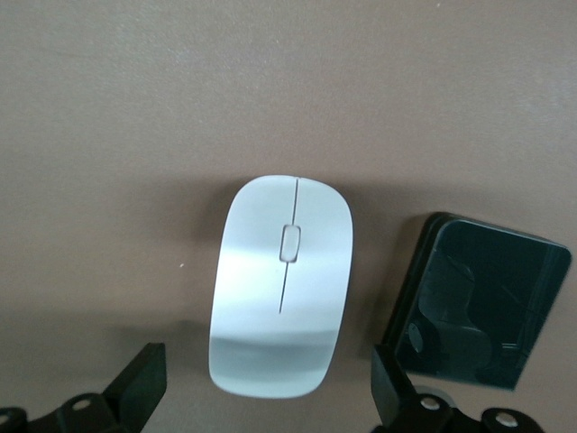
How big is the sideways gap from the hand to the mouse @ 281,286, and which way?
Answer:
0.6cm to the right
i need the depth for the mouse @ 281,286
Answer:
15.7cm
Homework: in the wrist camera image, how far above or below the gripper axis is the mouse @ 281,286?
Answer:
3.3cm up
